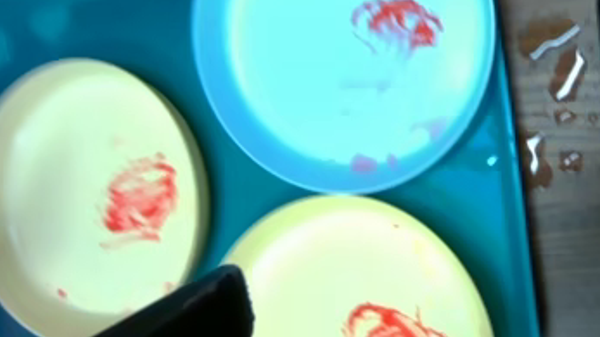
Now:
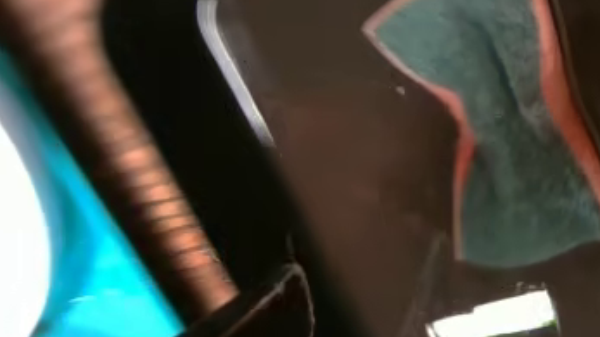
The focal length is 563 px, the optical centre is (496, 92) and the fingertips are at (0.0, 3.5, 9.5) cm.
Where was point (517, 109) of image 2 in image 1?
out of view
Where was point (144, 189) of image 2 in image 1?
[523, 103]
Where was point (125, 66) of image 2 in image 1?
out of view
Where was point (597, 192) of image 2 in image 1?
out of view
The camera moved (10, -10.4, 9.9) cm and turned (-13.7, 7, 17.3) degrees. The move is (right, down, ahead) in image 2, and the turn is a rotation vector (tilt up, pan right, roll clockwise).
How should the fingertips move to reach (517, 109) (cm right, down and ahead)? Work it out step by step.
Match in image 1: out of view, so can't triangulate
Depth by eye ~ 18.8 cm
Right of the camera = (x - centre x) * depth / focal length = (517 - 496) * 18.8 / 563 = 0.7 cm
Down from the camera = (y - centre y) * depth / focal length = (109 - 92) * 18.8 / 563 = 0.6 cm
Offset = (right, down, depth) - fingertips = (0.7, 0.6, 18.8) - (0.0, 3.5, 9.5) = (0.7, -2.9, 9.3) cm
Is that point where the fingertips would close? no
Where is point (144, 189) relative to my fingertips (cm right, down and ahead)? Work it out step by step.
Match in image 1: (523, 103)
Lens distortion: small
Without the rotation = (523, 103) rotated by (13.7, -7, -17.3) degrees = (436, -30)
Disparity in x = 436 - 144 = 292 px
Pixels from centre = 436 - 496 = -60 px
Depth = (focal length * move right - pixels from centre * move ahead) / disparity = (563 * 10 - (-60) * 9.9) / 292 = (5630 - (-594)) / 292 = 6224 / 292 = 21.3 cm
Right of the camera ~ -13.5 cm
Down from the camera ~ 3.7 cm
Offset = (right, down, depth) - fingertips = (-13.5, 3.7, 21.3) - (0.0, 3.5, 9.5) = (-13.5, 0.2, 11.8) cm
Is that point where the fingertips would close? no
